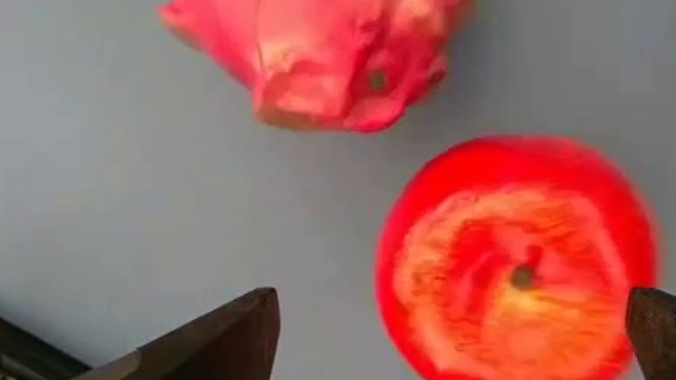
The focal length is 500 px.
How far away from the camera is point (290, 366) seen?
0.717ft

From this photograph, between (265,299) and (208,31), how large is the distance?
71 mm

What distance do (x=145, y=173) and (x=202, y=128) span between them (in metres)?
0.036

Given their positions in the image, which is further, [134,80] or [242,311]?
[134,80]

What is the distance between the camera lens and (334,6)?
0.374ft

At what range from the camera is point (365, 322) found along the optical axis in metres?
0.204

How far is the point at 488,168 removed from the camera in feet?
0.402

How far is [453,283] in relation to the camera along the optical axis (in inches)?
4.83

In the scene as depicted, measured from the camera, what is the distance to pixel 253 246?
219mm

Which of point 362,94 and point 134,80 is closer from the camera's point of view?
point 362,94

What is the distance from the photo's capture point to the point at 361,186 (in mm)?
198

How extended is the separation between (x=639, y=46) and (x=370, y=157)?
10.2 centimetres

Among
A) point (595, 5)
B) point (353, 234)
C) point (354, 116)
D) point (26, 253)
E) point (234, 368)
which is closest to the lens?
point (234, 368)

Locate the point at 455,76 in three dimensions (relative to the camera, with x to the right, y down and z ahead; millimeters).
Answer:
(43, -41, 181)

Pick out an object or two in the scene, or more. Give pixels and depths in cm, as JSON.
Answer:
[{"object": "red apple", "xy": [513, 270], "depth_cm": 11.7}, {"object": "dragon fruit", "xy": [321, 20], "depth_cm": 11.5}]

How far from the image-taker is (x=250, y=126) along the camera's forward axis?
0.214m

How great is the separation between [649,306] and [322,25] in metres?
0.091

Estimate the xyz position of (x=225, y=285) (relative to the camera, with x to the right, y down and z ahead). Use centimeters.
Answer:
(-4.9, 4.3, 22.6)
